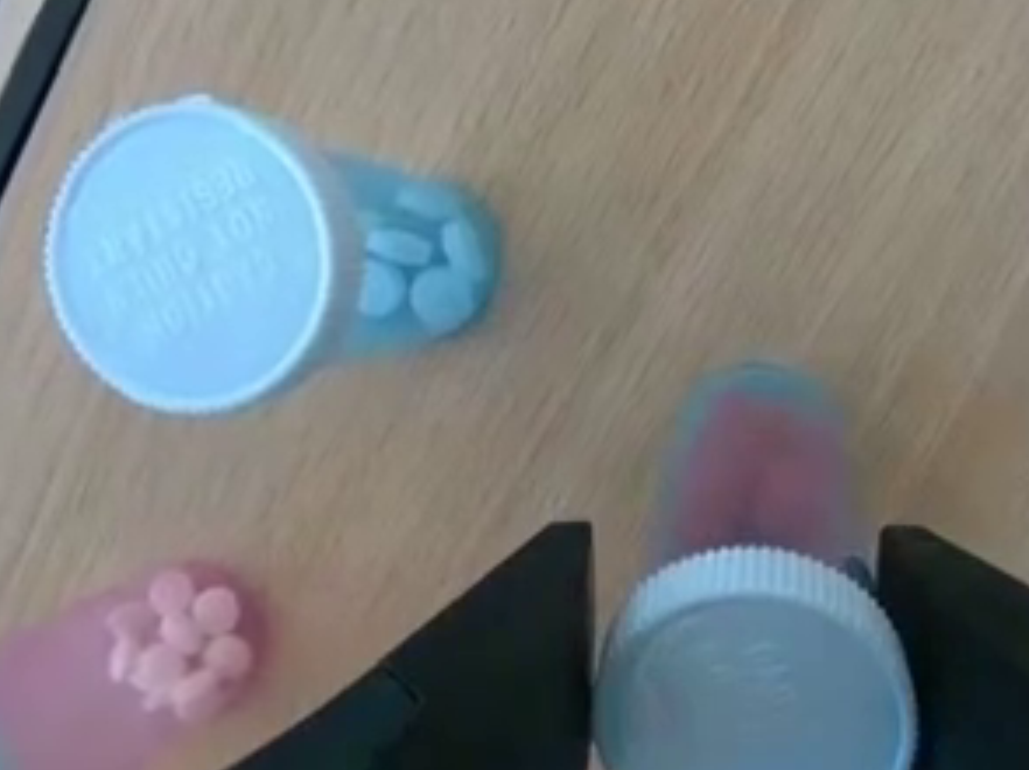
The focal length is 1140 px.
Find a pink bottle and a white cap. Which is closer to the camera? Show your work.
Pink bottle: at (47, 715), depth ≈ 12.1 cm
White cap: at (754, 684), depth ≈ 8.8 cm
Comparison: 8.8 < 12.1
Closer: white cap
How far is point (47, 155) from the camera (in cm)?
16.0
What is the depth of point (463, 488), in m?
0.16
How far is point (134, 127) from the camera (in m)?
0.09
